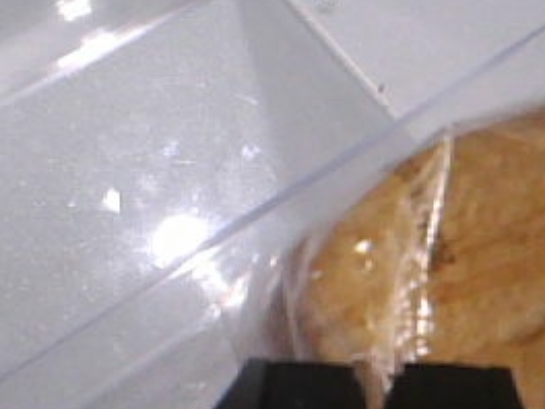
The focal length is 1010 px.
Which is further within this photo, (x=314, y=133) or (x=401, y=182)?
(x=314, y=133)

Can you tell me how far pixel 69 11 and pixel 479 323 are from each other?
0.262 meters

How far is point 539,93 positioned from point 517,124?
20.6 cm

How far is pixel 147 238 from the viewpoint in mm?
327

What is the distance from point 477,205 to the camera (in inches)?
5.81

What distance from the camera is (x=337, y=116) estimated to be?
0.350 meters

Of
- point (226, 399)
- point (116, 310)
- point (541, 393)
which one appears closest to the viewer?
point (226, 399)

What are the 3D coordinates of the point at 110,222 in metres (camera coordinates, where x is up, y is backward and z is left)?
(-0.006, -0.329, 0.051)

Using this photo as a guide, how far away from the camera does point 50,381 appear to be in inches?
12.01

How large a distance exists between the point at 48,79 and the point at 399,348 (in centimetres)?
24.4

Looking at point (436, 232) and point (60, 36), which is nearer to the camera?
point (436, 232)

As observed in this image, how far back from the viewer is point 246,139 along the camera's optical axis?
34.4cm

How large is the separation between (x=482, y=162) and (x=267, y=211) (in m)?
0.182

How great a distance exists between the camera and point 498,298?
0.140 metres

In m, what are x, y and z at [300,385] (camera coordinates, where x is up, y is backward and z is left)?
(-0.020, -0.109, -0.003)

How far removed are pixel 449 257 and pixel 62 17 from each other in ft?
0.830

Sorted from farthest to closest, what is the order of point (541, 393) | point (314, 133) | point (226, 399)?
point (314, 133) → point (541, 393) → point (226, 399)

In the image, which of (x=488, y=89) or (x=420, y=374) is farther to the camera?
(x=488, y=89)

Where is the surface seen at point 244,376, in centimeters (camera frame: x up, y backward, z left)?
(-1.9, -11.0, 0.3)

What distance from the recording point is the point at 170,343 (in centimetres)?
31.1

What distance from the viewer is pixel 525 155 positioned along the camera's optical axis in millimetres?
153

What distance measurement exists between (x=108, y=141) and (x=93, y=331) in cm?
6.6

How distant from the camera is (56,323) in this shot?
12.33 inches
